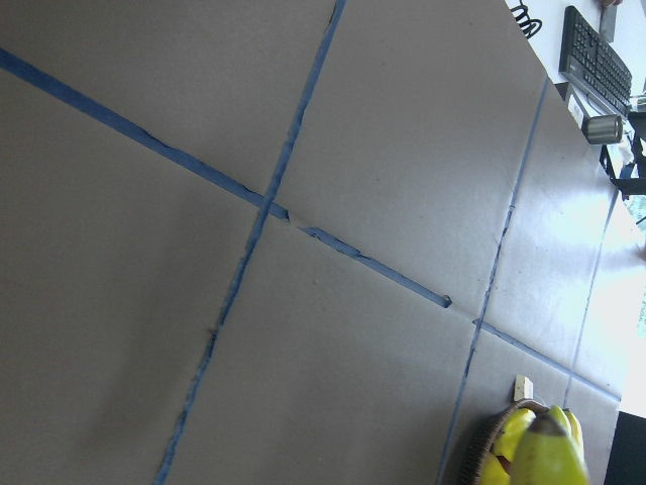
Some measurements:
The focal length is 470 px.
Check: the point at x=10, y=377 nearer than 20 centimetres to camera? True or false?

False

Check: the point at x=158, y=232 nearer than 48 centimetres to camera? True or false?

True

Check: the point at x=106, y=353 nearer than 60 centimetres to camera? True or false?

True

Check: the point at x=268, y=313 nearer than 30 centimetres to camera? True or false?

False

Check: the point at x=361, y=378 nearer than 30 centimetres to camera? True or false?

False

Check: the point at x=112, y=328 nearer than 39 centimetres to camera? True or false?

True

